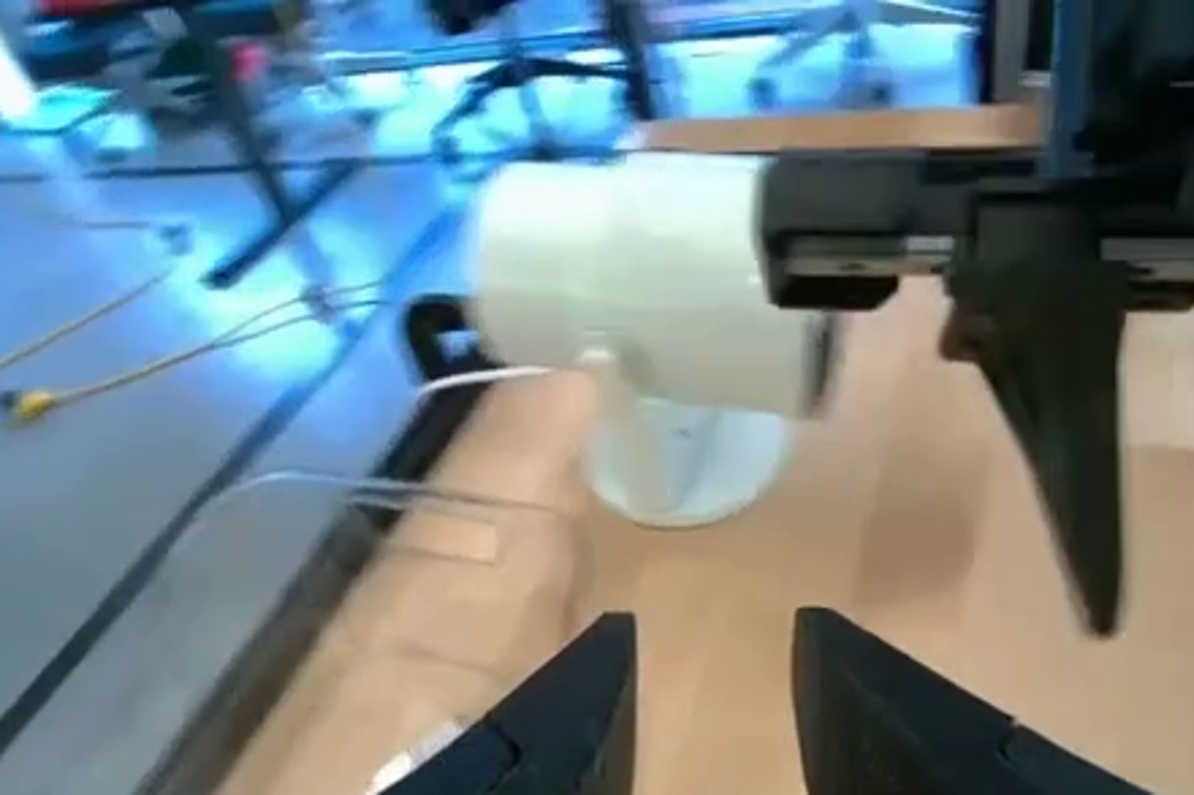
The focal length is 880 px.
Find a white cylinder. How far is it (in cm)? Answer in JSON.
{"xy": [614, 245], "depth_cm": 35.0}
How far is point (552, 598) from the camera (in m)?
0.423
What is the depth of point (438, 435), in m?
0.517
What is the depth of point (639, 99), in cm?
206.9
